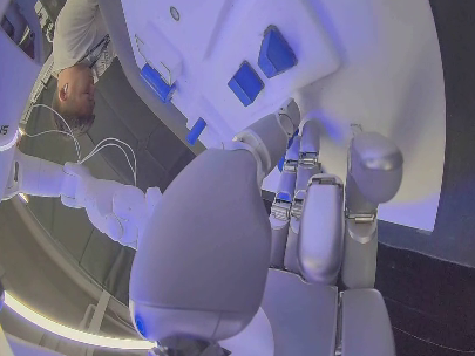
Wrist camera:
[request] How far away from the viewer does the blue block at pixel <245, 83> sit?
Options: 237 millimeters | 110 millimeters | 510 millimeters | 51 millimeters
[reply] 110 millimeters
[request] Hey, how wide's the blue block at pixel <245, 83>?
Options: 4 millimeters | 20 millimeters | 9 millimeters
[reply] 20 millimeters
